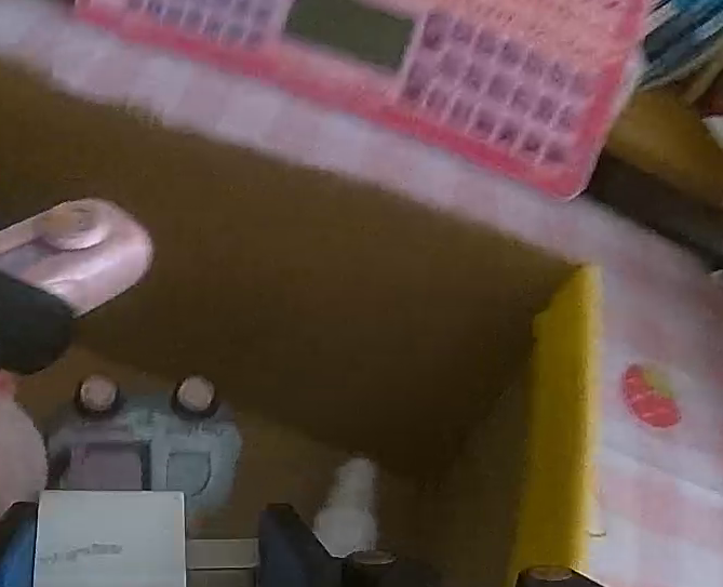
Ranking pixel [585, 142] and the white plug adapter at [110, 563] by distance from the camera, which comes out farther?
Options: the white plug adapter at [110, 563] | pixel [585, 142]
pixel [585, 142]
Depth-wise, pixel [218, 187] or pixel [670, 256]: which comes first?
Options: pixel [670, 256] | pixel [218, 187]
pixel [218, 187]
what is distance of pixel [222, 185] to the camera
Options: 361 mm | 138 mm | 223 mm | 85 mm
223 mm
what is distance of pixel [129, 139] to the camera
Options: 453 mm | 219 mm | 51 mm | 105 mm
219 mm
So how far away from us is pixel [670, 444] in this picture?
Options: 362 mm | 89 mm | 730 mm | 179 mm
362 mm
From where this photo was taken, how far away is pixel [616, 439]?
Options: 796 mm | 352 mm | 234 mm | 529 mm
352 mm
